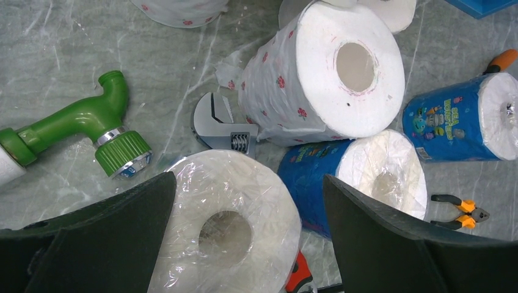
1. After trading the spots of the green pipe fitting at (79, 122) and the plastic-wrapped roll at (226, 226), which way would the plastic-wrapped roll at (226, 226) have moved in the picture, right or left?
left
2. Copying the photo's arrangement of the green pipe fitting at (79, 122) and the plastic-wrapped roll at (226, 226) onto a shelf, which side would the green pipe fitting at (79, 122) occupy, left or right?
left
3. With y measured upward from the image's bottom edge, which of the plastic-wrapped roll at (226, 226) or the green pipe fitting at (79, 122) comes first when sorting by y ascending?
the plastic-wrapped roll
